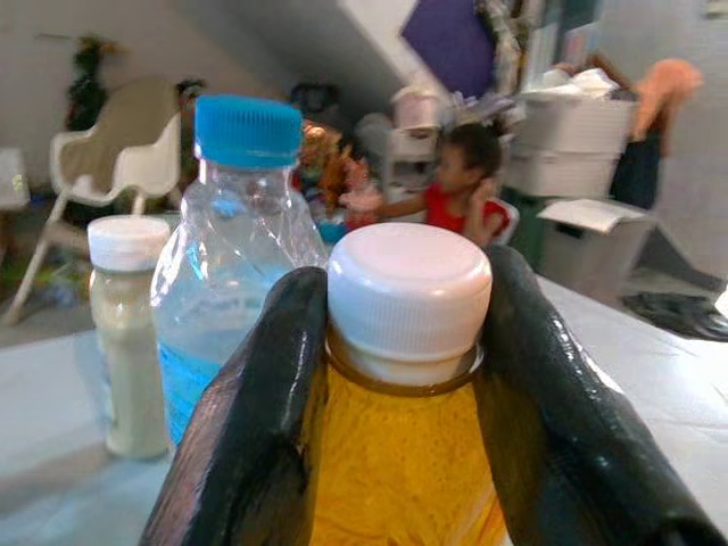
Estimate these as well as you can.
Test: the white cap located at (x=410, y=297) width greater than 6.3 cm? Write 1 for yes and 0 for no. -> 0
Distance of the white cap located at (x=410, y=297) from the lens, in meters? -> Around 0.071 m.
